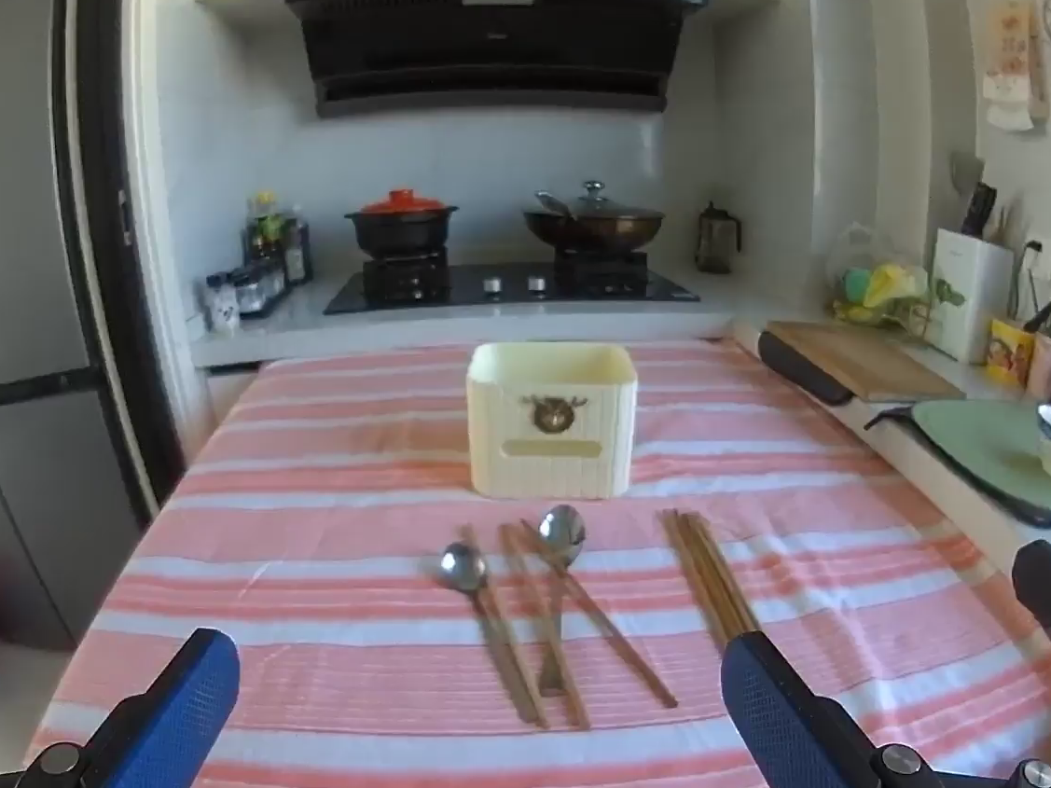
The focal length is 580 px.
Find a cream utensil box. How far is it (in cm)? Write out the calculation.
Position in the image: (552, 411)
Edge pixels: (468, 420), (634, 420)
Apparent size = 634 − 468 = 166 px
True size ≈ 15.7 cm
Depth = focal length × true size / apparent size = 580 × 15.7 / 166 = 54.9 cm
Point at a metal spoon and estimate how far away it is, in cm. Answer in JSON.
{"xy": [562, 529], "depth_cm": 50.2}
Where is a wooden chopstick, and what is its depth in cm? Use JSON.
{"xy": [629, 655], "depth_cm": 38.9}
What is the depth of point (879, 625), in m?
0.38
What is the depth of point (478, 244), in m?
1.46
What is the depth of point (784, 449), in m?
0.64
